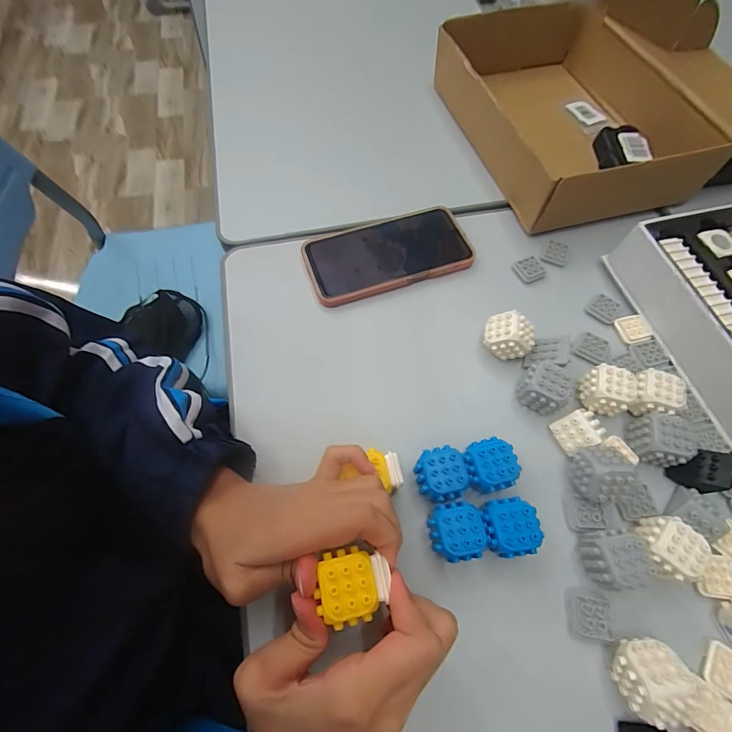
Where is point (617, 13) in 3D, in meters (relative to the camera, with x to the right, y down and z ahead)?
(0.348, -0.489, 0.517)

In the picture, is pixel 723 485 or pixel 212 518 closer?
pixel 212 518

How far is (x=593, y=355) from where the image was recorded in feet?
1.120

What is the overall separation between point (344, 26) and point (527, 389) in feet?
3.483

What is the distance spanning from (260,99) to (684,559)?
4.282 feet

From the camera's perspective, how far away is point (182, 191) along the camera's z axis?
4.340 feet

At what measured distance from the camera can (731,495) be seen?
0.289m

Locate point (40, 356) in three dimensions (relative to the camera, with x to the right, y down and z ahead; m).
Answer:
(-0.233, -0.007, 0.268)

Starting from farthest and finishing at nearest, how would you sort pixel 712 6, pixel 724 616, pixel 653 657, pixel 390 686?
pixel 712 6 → pixel 724 616 → pixel 653 657 → pixel 390 686

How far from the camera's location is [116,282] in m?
0.742

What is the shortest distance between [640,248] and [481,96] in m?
0.249

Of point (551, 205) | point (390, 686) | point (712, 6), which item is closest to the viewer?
point (390, 686)

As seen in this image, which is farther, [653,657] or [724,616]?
[724,616]

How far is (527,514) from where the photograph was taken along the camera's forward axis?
0.255 m

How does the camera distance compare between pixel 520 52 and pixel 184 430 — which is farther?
pixel 520 52

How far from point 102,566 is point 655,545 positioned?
0.360 meters

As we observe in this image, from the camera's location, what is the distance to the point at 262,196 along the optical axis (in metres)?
1.344

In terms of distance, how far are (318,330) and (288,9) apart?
2.978 ft

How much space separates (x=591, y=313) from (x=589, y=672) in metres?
0.290

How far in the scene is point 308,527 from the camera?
8.09 inches

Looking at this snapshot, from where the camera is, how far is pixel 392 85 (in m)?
1.158

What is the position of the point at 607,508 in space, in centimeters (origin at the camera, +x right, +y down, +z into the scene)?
(18.2, 10.8, 28.2)

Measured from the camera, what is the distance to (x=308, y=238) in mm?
397
